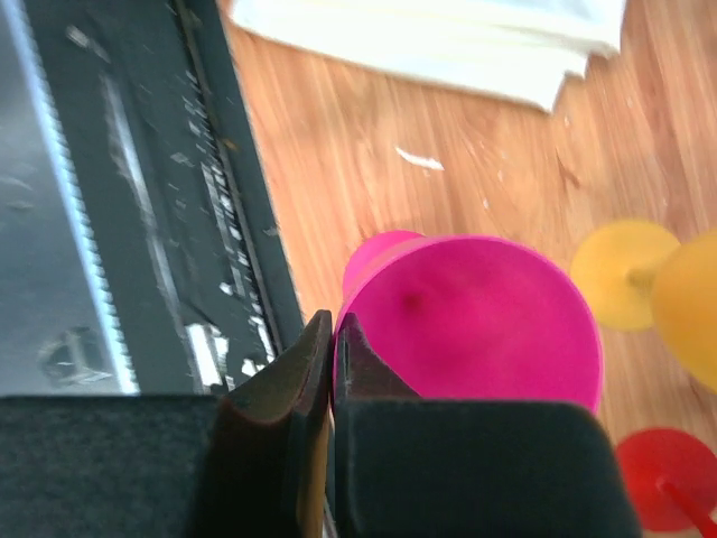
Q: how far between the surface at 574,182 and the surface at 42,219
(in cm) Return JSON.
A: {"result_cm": 40.0}
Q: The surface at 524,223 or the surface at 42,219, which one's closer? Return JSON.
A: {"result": "surface at 524,223"}
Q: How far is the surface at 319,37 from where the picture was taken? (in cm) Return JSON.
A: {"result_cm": 29.4}
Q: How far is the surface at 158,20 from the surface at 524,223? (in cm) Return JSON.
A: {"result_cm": 30.4}
